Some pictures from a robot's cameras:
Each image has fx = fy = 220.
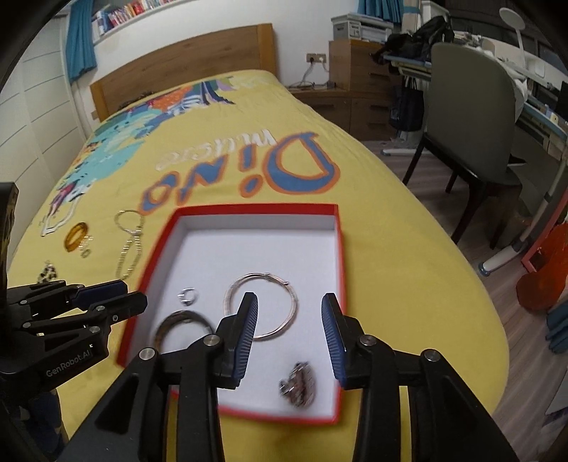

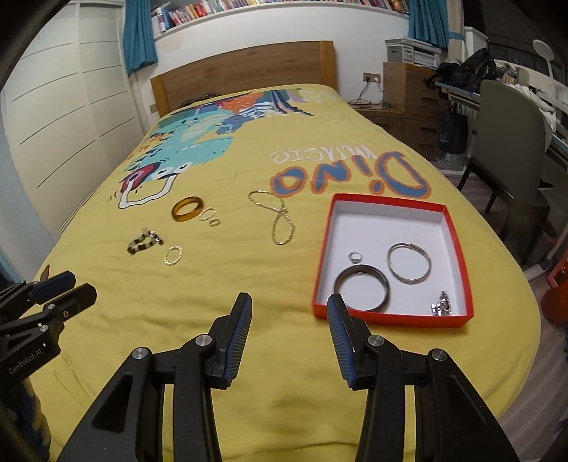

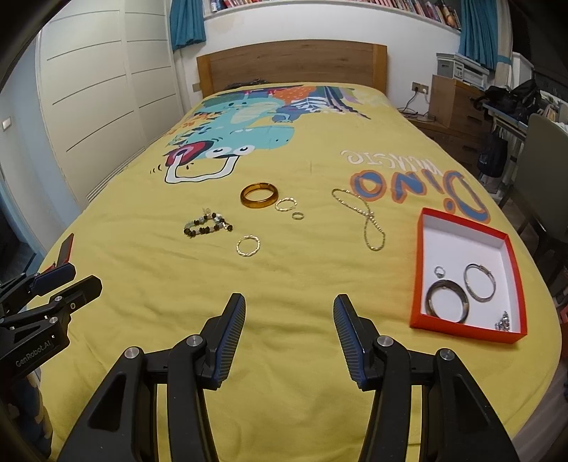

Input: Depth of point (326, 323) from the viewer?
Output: 24.9 cm
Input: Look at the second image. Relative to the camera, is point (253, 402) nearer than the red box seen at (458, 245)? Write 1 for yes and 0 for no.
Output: 1
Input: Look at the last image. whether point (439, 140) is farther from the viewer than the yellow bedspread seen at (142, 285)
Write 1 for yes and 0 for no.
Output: 1
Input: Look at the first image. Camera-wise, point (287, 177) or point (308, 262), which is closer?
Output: point (308, 262)
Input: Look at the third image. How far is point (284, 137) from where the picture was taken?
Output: 67.3 cm
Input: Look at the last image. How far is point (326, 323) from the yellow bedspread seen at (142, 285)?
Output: 30.2 cm
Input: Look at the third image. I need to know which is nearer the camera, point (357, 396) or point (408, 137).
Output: point (357, 396)
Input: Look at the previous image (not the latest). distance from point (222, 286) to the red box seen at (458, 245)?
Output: 35.0 cm
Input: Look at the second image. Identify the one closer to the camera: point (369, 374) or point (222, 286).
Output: point (369, 374)
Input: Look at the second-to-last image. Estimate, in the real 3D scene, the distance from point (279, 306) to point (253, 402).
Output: 12.6 cm
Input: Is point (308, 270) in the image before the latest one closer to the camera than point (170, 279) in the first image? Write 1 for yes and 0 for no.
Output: 0
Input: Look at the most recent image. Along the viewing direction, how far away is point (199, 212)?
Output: 41.7 cm
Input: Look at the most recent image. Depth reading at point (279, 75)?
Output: 138.8 cm
